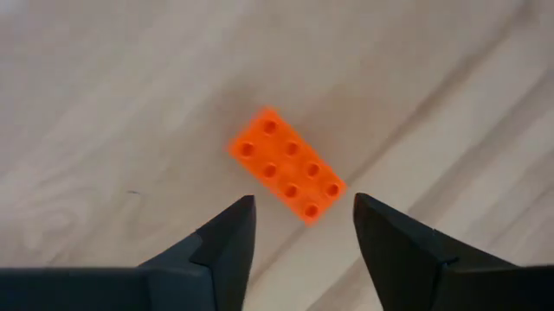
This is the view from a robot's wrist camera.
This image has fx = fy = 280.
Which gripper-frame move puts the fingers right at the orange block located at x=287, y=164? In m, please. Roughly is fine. 0.01 meters left; 0.00 meters up; 0.04 meters forward
